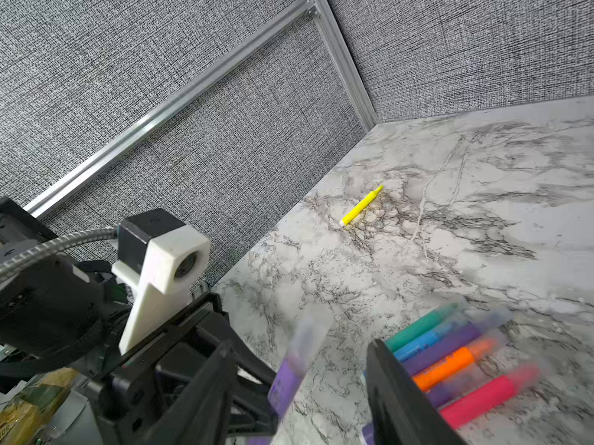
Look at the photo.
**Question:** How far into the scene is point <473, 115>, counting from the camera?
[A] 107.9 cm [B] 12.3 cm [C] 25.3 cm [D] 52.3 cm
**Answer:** D

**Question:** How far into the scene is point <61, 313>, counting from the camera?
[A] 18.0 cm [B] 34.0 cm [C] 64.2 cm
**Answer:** A

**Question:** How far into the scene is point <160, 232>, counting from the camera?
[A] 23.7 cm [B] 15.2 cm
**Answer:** B

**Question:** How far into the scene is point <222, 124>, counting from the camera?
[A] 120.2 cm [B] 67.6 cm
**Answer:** B

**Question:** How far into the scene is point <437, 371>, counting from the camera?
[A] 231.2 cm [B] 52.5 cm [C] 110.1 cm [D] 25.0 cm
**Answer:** D

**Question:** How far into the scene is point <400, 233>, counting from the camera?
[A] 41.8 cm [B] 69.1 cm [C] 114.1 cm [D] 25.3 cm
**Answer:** A

